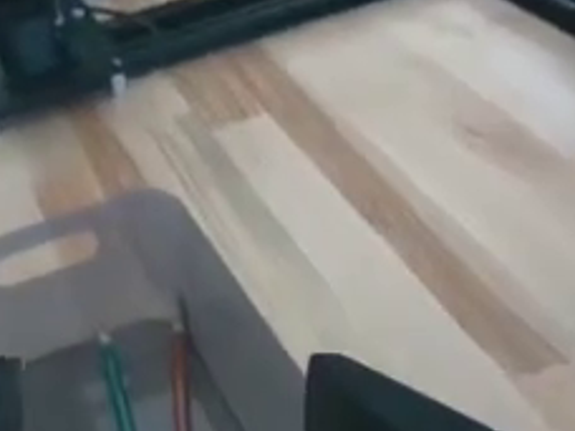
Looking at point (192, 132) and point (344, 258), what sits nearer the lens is point (344, 258).
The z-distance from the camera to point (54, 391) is 407mm.
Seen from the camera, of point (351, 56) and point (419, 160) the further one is point (351, 56).
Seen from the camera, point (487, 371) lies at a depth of 419mm.
